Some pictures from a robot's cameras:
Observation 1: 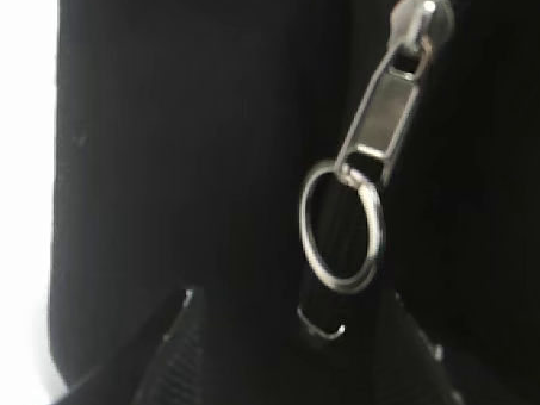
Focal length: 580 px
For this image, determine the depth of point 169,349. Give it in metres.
It's about 0.093 meters away.

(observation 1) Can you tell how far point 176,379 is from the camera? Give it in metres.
About 0.094 meters from the camera.

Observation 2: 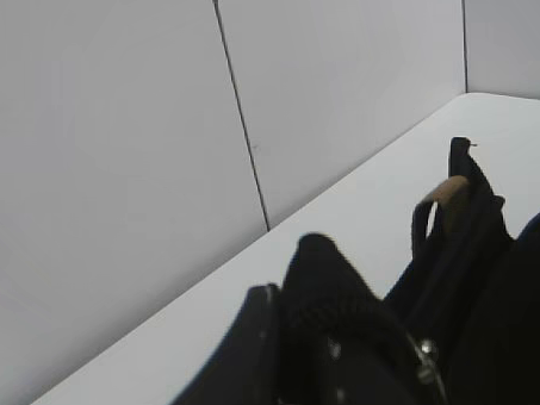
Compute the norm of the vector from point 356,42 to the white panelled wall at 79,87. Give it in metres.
I'd say 0.313 meters.

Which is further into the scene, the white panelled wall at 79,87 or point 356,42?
Point 356,42 is further away.

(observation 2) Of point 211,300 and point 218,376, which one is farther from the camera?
Point 211,300 is farther.

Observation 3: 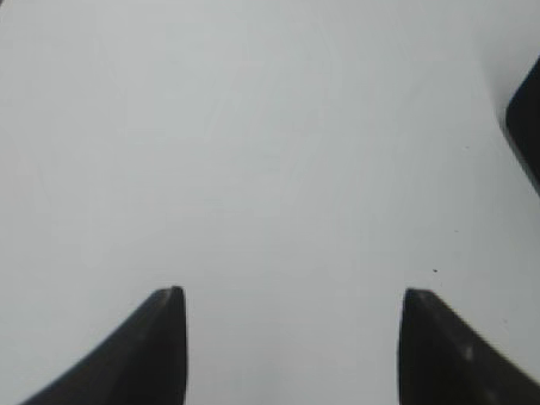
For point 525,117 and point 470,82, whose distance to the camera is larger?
That would be point 470,82.

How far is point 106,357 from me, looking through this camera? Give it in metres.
Somewhere near 0.090 meters.

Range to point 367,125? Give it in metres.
Maybe 0.488 meters.

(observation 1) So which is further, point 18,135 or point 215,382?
The more distant is point 18,135.

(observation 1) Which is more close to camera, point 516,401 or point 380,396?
Should be point 516,401.

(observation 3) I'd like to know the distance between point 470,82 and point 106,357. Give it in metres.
I'd say 0.499 meters.

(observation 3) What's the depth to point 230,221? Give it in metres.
I'd estimate 0.423 meters.

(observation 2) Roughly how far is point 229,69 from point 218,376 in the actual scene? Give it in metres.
My estimate is 0.445 meters.

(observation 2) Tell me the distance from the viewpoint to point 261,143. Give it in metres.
Approximately 0.561 meters.

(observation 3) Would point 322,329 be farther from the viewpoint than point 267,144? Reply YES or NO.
NO.

